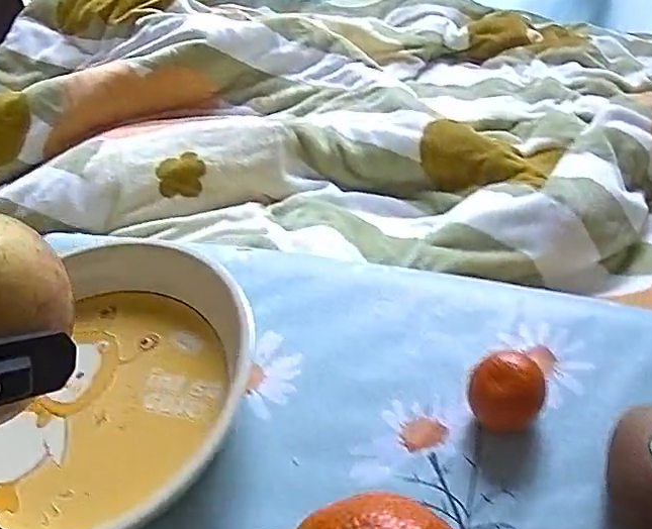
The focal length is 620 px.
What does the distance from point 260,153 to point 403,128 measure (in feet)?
0.583

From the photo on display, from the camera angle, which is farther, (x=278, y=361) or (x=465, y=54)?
(x=465, y=54)

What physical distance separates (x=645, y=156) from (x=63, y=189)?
0.743 metres

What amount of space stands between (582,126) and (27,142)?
0.791 m

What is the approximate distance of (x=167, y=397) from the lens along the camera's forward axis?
306 millimetres

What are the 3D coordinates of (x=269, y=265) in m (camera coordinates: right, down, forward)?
(-0.035, 0.000, 0.385)

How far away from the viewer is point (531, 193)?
0.602 metres

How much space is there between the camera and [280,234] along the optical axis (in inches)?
26.08

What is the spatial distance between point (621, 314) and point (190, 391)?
240mm

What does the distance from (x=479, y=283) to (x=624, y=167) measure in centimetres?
43.8

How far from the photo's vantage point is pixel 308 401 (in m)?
0.303

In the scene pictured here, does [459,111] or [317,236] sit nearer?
[317,236]

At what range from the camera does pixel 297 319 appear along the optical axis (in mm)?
346

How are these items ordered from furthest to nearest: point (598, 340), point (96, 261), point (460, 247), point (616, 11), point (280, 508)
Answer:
point (616, 11)
point (460, 247)
point (96, 261)
point (598, 340)
point (280, 508)

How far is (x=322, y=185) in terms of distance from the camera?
2.481ft

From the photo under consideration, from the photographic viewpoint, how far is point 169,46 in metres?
0.889

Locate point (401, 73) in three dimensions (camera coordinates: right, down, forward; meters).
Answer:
(0.119, -0.321, 0.995)

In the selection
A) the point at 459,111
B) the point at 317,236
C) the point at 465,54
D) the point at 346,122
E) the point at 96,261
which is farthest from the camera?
the point at 465,54

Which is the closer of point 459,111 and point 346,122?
point 346,122

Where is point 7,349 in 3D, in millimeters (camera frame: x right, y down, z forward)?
(-89, 20, 157)

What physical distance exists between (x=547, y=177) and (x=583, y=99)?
26.3cm

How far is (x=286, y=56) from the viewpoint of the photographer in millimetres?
931

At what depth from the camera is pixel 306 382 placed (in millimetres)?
312
